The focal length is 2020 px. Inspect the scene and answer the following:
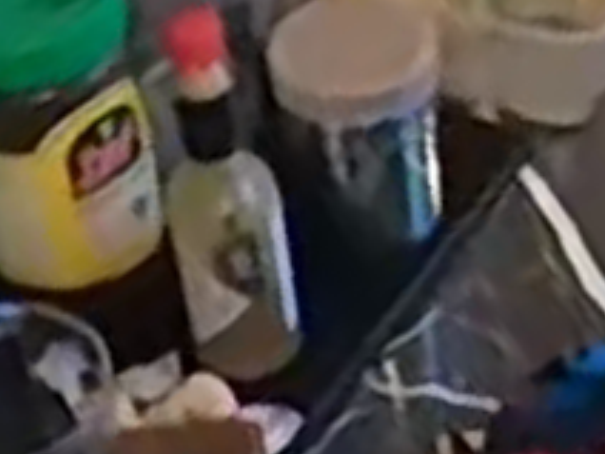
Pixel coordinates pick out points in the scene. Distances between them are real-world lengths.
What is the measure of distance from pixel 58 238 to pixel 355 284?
12.4cm

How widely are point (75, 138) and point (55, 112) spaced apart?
0.01 metres

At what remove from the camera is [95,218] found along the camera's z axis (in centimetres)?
68.4

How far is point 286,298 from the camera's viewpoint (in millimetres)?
690

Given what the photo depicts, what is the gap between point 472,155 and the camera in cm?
79.1

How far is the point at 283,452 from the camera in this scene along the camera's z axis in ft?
2.22

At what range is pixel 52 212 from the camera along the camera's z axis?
2.220 ft

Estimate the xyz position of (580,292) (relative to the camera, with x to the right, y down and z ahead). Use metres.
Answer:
(0.100, 0.023, 0.724)

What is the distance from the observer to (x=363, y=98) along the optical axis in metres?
0.68

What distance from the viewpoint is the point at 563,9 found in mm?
806

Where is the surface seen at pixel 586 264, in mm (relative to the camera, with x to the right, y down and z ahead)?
(104, 13, 736)

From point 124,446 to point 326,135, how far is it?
150mm

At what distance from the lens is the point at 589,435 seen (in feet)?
2.17

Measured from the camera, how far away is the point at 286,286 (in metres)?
0.69

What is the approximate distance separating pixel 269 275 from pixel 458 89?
159 millimetres

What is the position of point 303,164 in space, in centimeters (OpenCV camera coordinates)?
(0.1, -2.3, 74.3)
